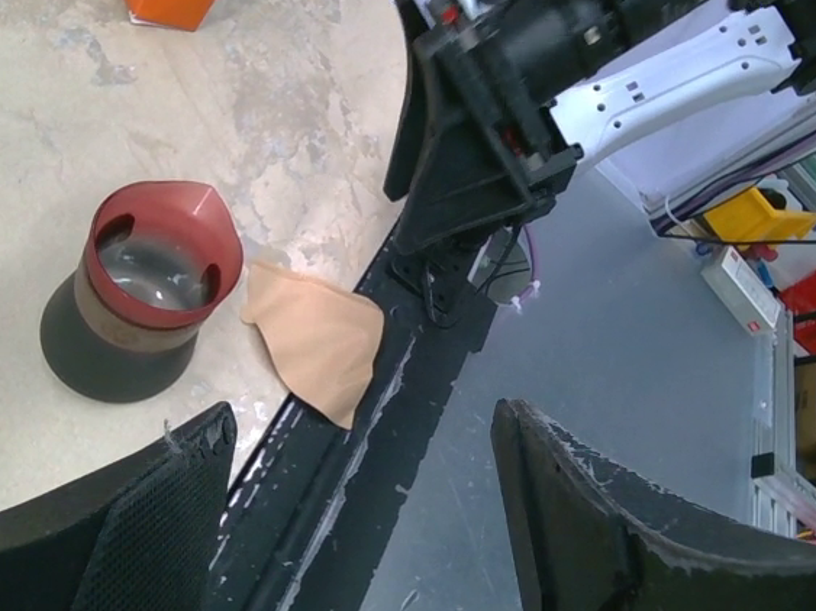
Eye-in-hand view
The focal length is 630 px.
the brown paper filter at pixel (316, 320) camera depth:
48.2 cm
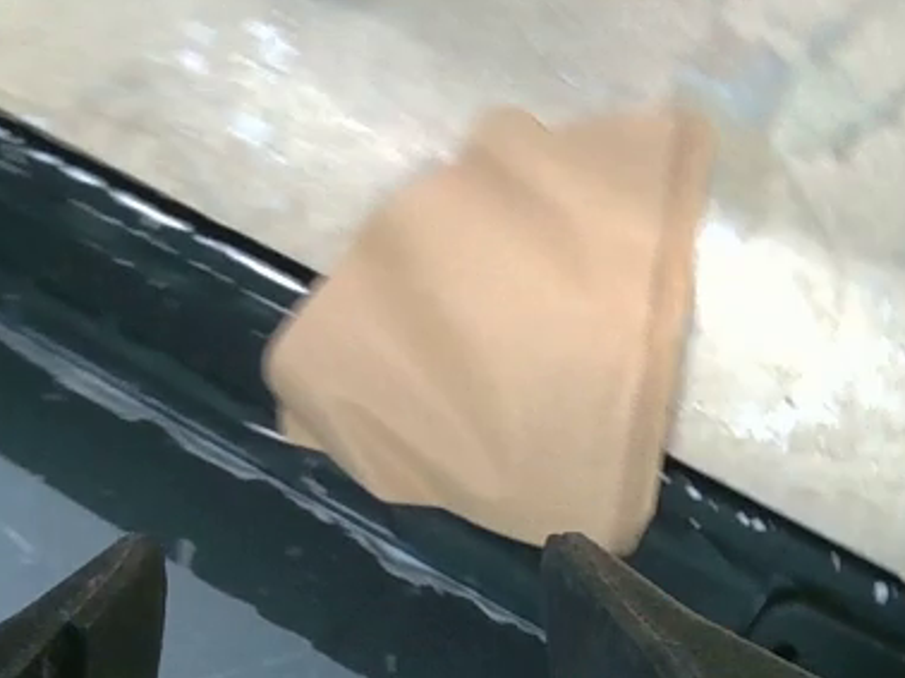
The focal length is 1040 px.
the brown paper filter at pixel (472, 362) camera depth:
27.6 cm
